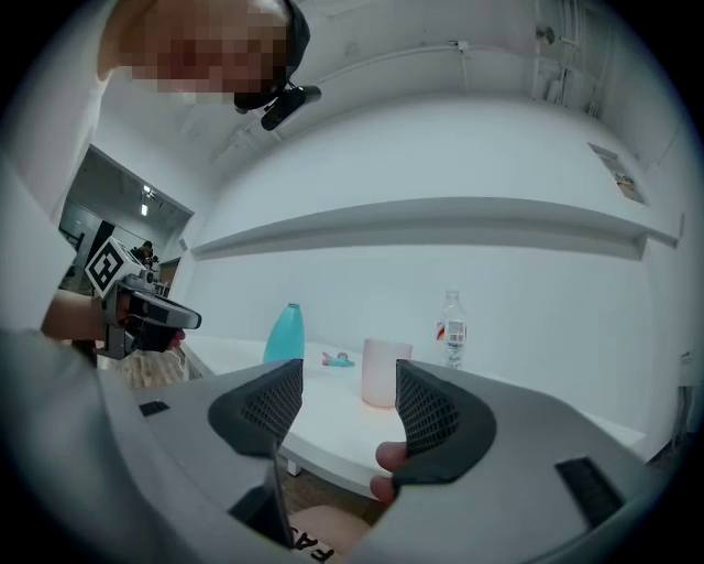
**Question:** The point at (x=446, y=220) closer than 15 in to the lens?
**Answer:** no

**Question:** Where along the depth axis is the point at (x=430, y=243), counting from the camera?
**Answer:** 77.2 cm or so.

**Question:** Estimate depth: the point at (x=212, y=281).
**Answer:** Around 164.0 cm.

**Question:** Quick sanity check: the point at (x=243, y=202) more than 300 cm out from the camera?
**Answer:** no

